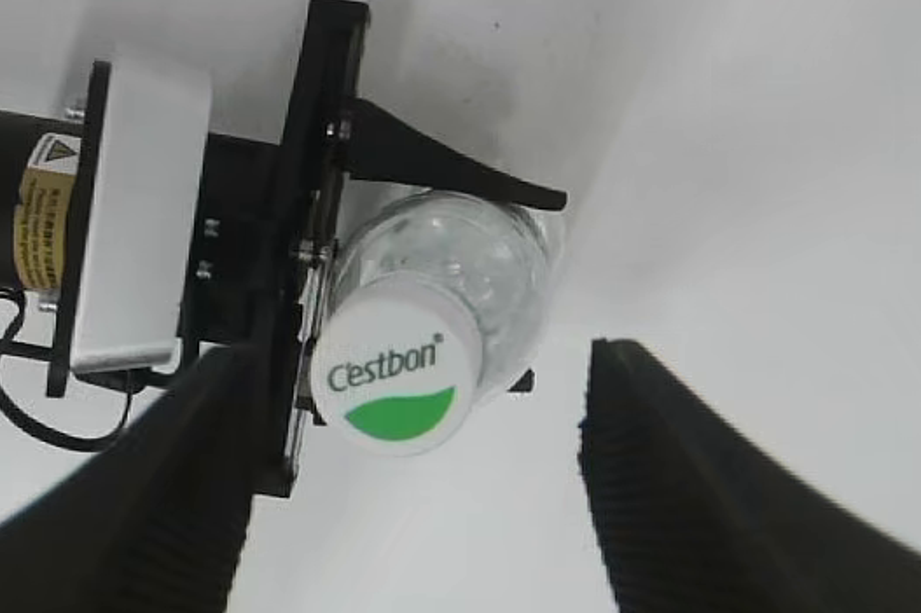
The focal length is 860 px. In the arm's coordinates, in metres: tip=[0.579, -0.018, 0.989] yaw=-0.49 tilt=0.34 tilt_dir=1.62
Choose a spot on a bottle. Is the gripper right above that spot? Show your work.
Bottle: pixel (439, 290)
Spot straight below the gripper: (457, 335)
Offset right in the image ≈ -0.004 m
Offset up in the image ≈ 0.007 m
Image right, in the arm's axes = (cos(yaw), sin(yaw)) = (cos(-0.49), sin(-0.49)) = (0.882, -0.471)
Image up, in the arm's axes = (-sin(yaw), cos(yaw)) = (0.471, 0.882)
Move = offset right · image right + offset up · image up = -0.004 · (0.882, -0.471) + 0.007 · (0.471, 0.882) = (0.000, 0.008) m
New position = tip + move = (0.579, -0.018) + (0.000, 0.008) = (0.579, -0.010) m
Length of the move = √(0.000² + 0.008²) = 0.008 m
Lined up (within 0.02 m)? 0.008 < 0.02, so yes
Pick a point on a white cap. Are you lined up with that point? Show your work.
White cap: pixel (397, 355)
Spot straight below the gripper: (457, 335)
Offset right in the image ≈ -0.011 m
Offset up in the image ≈ -0.005 m
Image right, in the arm's axes = (cos(yaw), sin(yaw)) = (cos(-0.49), sin(-0.49)) = (0.882, -0.471)
Image up, in the arm's axes = (-sin(yaw), cos(yaw)) = (0.471, 0.882)
Move = offset right · image right + offset up · image up = -0.011 · (0.882, -0.471) + (-0.005) · (0.471, 0.882) = (-0.012, 0.001) m
New position = tip + move = (0.579, -0.018) + (-0.012, 0.001) = (0.567, -0.017) m
Length of the move = √((-0.012)² + 0.001²) = 0.012 m
Lined up (within 0.02 m)? 0.012 < 0.02, so yes
